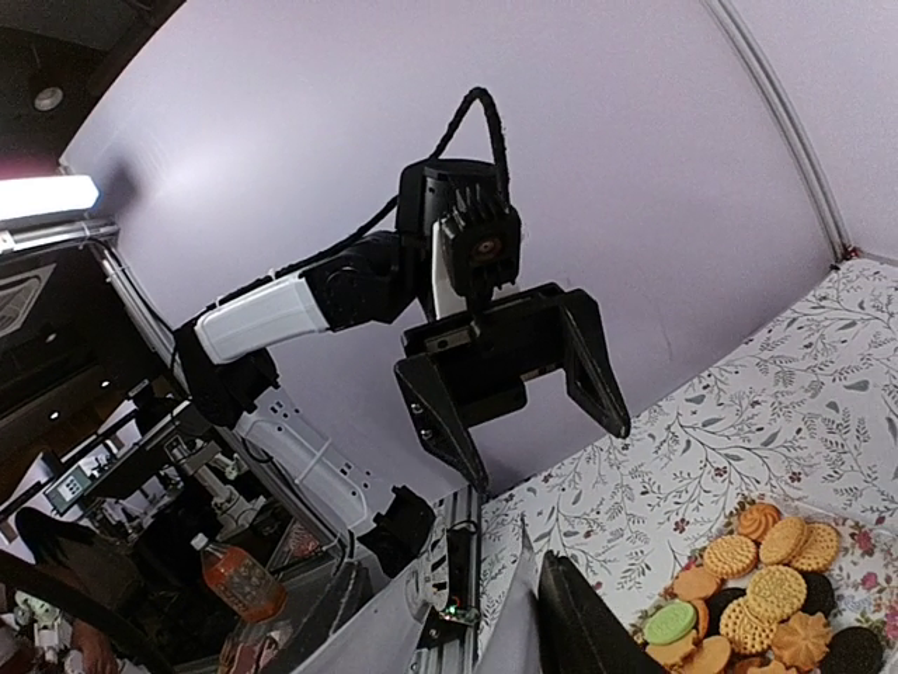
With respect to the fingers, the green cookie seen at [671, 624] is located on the right.
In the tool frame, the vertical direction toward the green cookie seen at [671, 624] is down.
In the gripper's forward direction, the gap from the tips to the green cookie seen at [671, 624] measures 112mm.
